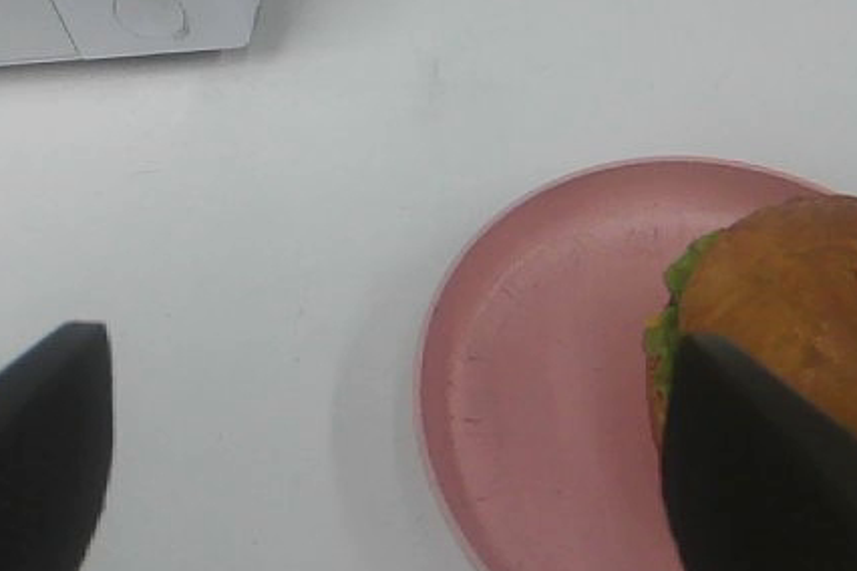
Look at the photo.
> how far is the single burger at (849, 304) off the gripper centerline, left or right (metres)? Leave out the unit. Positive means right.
0.130
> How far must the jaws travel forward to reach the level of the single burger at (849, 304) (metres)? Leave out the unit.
0.146
